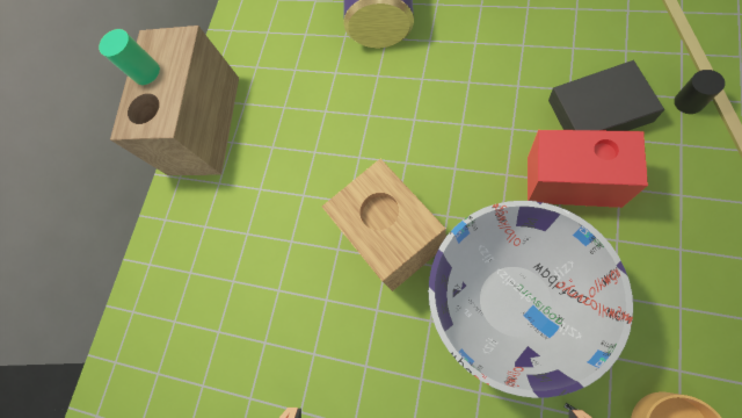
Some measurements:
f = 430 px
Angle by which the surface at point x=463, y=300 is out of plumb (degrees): 42
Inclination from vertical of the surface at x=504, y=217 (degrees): 21
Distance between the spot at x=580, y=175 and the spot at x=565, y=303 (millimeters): 95
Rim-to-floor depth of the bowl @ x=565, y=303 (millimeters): 53
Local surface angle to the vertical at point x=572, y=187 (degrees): 1
